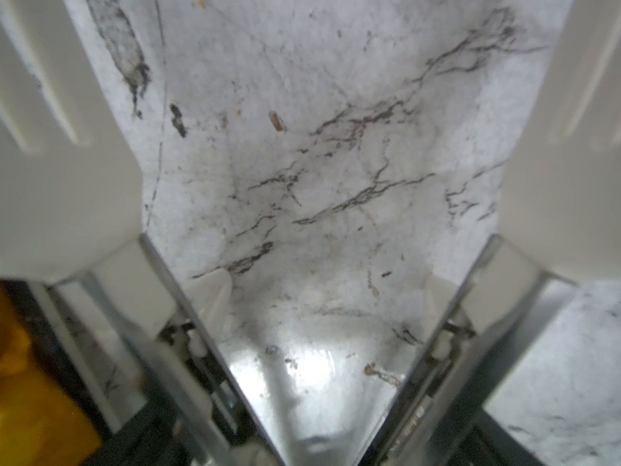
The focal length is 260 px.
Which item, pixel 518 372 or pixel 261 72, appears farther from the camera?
pixel 518 372

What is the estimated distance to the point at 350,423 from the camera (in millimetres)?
106

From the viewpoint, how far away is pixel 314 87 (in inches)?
3.06

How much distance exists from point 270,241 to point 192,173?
0.032 metres

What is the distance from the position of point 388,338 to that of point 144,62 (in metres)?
0.117

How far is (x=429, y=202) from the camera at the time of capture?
0.085 metres

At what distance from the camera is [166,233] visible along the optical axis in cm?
8.9

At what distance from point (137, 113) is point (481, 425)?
126 mm

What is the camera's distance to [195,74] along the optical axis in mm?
77

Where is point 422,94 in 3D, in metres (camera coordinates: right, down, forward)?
(0.034, -0.040, 0.077)

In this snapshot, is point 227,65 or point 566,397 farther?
point 566,397

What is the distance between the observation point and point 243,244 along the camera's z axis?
0.294 feet

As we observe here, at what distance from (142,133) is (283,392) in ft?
0.324

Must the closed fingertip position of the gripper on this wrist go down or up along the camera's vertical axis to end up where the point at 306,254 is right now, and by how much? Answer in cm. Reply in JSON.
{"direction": "up", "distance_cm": 4.0}

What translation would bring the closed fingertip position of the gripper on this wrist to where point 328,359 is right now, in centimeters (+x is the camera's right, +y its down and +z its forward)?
(0.6, -0.3, 0.4)

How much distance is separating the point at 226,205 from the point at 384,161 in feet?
0.175

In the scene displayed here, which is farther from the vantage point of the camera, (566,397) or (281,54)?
(566,397)

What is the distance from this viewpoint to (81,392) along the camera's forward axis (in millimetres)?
86

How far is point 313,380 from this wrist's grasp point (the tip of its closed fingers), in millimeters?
8

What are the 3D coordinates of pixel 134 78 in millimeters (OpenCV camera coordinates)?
(-53, -44, 78)

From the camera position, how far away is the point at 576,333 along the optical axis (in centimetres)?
9.5

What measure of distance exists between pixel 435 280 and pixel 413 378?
0.030 m

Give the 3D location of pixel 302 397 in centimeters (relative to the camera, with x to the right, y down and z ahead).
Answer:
(-0.3, 6.0, 10.4)

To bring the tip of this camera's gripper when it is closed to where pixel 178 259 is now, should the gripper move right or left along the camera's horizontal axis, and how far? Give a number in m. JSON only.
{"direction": "left", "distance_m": 0.046}

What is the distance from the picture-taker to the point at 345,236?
88 millimetres
